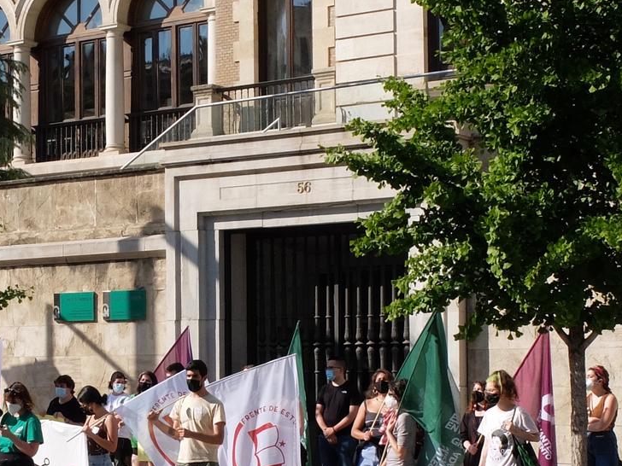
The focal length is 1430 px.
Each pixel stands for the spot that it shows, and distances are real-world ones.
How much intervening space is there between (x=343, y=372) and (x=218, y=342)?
3.20 meters

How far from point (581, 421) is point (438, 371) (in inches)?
112

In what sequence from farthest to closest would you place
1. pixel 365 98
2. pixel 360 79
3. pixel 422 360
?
1. pixel 360 79
2. pixel 365 98
3. pixel 422 360

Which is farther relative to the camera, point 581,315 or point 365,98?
point 365,98

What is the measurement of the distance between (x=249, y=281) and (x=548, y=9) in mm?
8236

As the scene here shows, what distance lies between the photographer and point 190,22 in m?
27.1

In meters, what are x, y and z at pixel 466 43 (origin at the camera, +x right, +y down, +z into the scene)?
(1.19, -1.48, 11.59)

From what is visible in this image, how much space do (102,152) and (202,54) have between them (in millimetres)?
2782

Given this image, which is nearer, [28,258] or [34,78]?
[28,258]

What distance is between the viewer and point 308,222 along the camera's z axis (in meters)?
18.0

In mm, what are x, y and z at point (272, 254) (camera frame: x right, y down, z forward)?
(-511, 285, 18777)

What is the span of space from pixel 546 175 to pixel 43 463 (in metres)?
5.16

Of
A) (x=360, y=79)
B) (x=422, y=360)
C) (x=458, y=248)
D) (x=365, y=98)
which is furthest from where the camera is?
(x=360, y=79)

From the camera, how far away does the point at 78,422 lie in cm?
1626

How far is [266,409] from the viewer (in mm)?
14285

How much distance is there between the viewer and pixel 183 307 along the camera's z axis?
1842 centimetres

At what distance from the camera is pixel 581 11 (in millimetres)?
11258

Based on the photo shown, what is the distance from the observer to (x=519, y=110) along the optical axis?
438 inches

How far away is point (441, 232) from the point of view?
1148 cm

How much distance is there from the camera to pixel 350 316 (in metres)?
18.1

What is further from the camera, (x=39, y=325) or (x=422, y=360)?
(x=39, y=325)

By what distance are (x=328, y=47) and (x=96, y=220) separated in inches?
269

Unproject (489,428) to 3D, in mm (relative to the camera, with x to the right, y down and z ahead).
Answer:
(1607, 1793, 13302)
